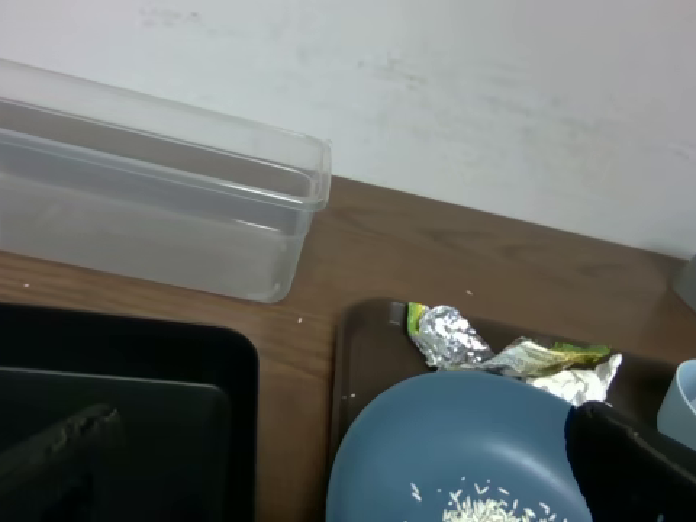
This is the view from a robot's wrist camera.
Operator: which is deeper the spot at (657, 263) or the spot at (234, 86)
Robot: spot at (657, 263)
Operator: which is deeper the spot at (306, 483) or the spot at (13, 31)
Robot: spot at (13, 31)
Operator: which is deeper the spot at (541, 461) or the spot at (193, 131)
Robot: spot at (193, 131)
